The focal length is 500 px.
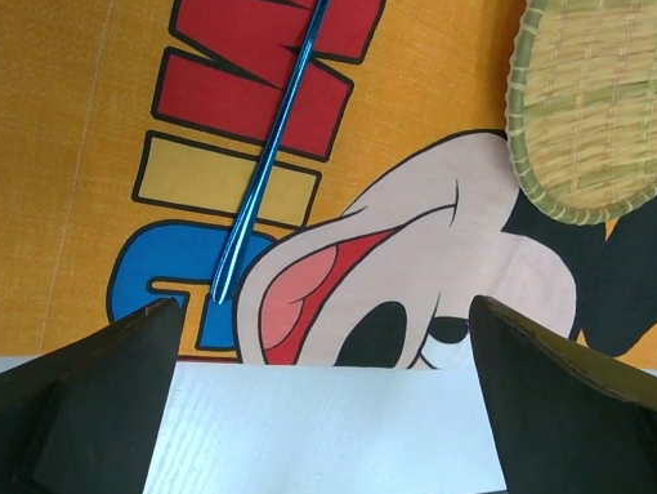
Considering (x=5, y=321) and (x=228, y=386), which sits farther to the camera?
(x=228, y=386)

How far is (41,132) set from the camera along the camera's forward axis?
6.31 inches

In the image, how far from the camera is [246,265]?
0.219 metres

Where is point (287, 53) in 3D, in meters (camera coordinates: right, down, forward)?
(-0.015, -0.072, 0.186)

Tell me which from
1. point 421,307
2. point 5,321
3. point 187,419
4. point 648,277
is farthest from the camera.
point 648,277

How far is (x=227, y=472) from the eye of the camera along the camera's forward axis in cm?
27.2

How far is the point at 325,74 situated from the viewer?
0.641 feet

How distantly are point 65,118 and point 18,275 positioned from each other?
60 millimetres

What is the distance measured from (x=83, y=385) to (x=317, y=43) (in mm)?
147

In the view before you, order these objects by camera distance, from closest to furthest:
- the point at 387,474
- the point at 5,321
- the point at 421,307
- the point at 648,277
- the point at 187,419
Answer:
the point at 5,321
the point at 187,419
the point at 421,307
the point at 387,474
the point at 648,277

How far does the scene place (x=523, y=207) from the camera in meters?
0.280

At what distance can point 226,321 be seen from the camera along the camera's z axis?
0.226 m

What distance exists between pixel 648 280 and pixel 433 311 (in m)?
0.205

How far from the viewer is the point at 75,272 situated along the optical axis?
18.5 cm

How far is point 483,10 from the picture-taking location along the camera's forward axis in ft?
0.703

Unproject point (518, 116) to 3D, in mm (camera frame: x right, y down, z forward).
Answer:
(84, -58, 224)

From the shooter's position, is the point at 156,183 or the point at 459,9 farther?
the point at 459,9

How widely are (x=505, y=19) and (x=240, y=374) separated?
20.4 centimetres

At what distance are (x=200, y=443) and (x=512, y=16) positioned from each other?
0.251 meters

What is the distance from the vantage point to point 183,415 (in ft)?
0.788

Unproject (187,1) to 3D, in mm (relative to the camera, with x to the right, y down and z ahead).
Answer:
(-46, -80, 163)

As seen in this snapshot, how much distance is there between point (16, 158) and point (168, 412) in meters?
0.133
